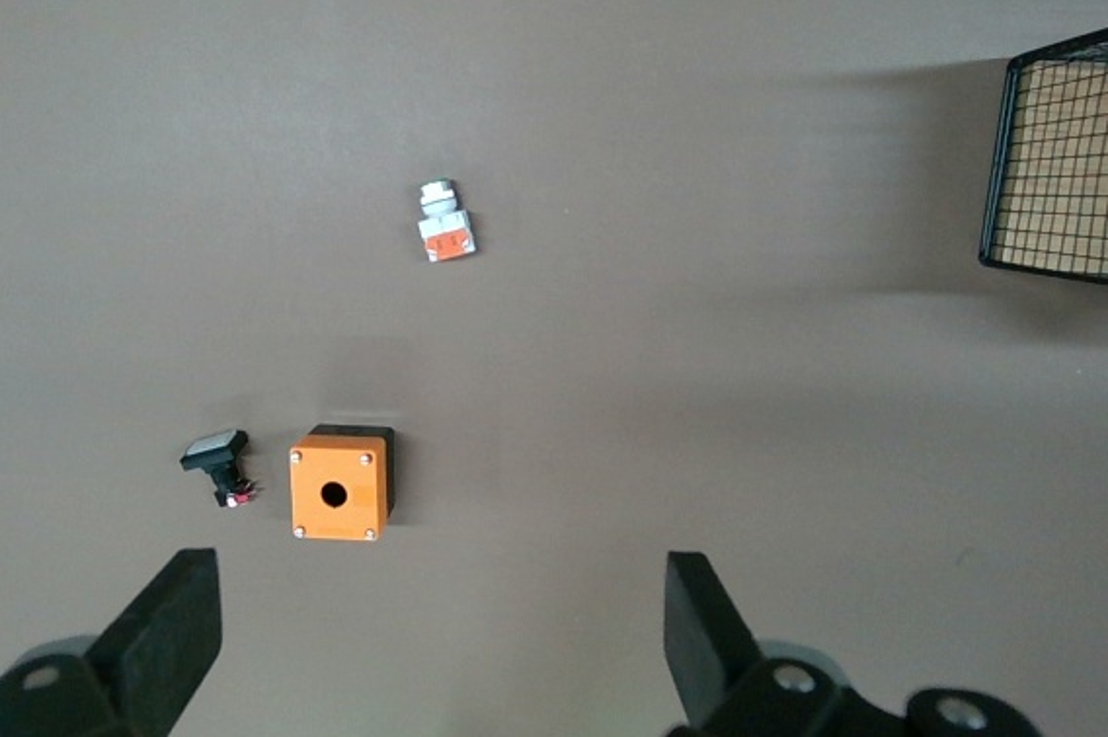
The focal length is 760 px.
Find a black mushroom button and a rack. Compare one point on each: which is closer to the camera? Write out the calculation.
Black mushroom button: pixel (215, 461), depth ≈ 64.9 cm
Rack: pixel (1050, 155), depth ≈ 54.9 cm
Comparison: 54.9 < 64.9
Answer: rack
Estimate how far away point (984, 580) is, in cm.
63.0
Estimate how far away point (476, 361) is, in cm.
64.4
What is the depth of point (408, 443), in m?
0.66
